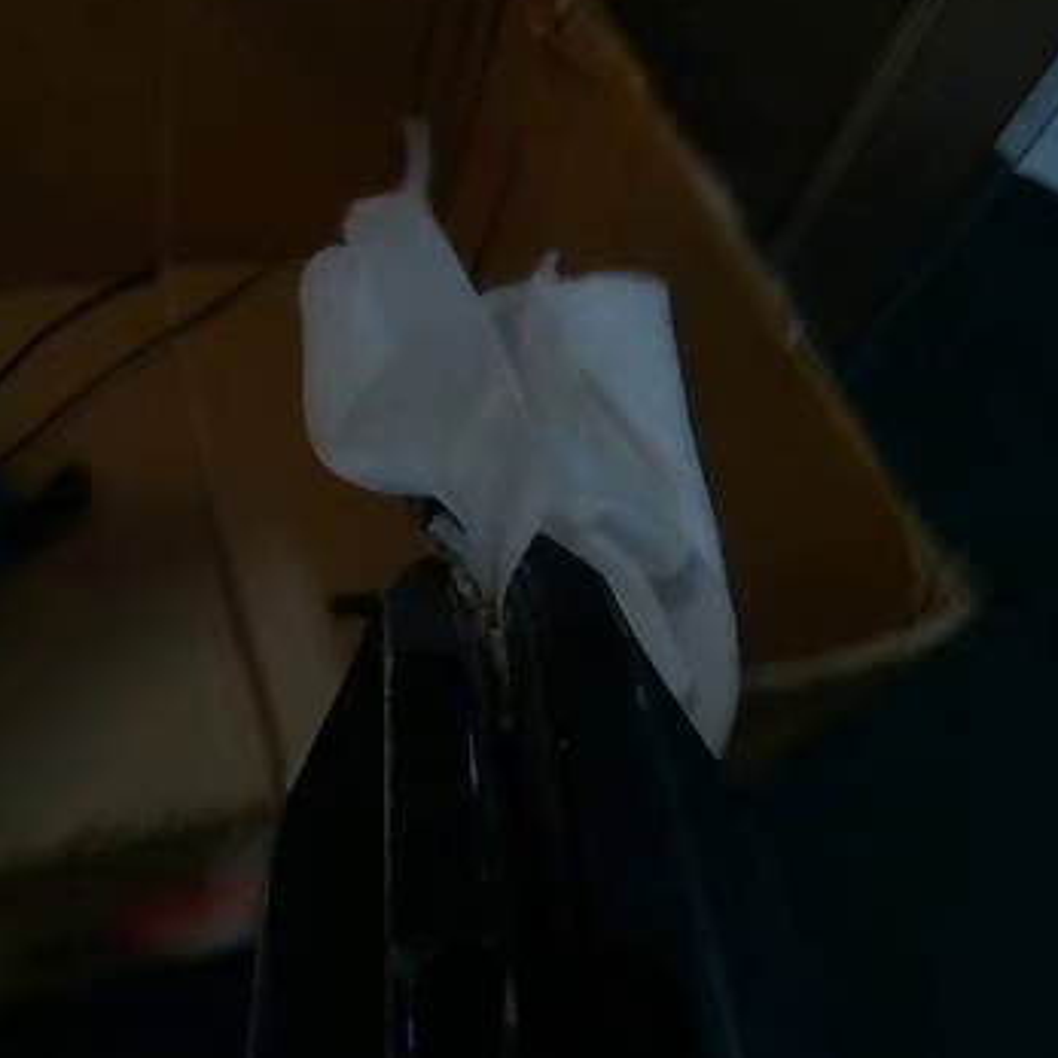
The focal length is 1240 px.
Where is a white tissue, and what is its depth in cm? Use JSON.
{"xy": [522, 403], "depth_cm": 11.7}
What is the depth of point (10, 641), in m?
0.39
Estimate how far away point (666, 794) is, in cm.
7.2
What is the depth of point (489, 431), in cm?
11.7
